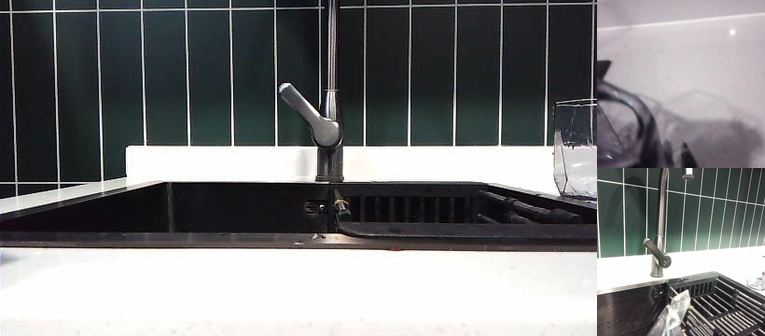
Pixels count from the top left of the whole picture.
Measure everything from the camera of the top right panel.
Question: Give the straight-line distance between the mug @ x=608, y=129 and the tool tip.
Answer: 8.6 centimeters.

